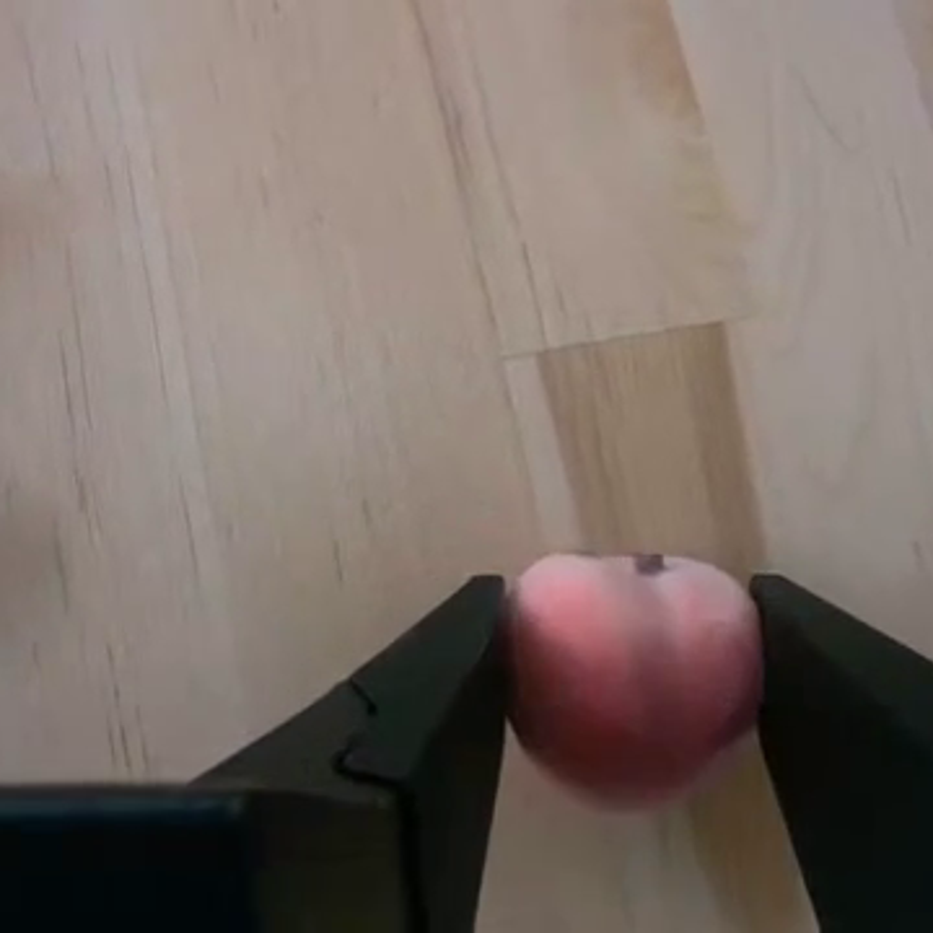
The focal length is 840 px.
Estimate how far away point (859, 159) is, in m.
0.15
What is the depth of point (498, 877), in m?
0.11
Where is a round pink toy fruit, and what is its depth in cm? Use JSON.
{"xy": [631, 625], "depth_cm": 9.2}
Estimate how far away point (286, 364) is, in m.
0.12
